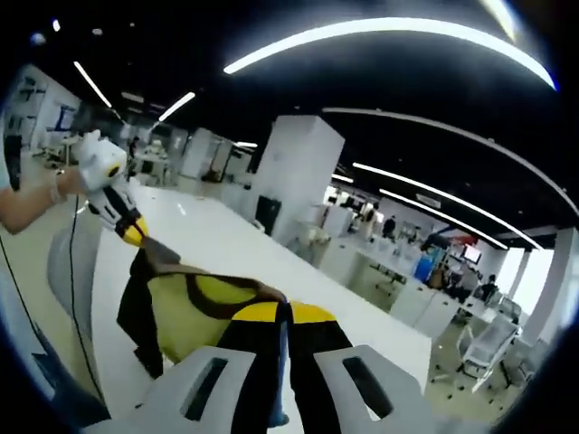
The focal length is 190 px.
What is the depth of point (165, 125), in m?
5.420
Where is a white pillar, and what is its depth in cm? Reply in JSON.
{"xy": [302, 153], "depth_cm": 306.5}
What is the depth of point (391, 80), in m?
1.609
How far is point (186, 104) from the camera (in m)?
4.285
